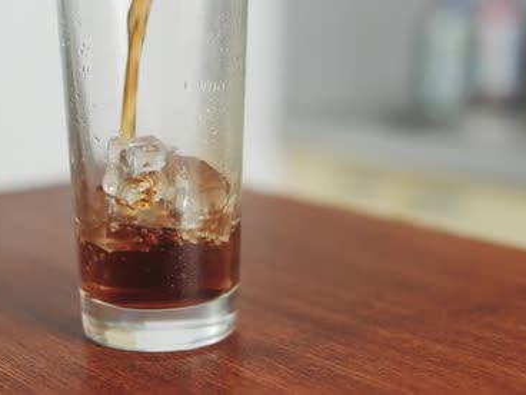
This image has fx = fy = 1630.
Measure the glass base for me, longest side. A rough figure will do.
6 centimetres
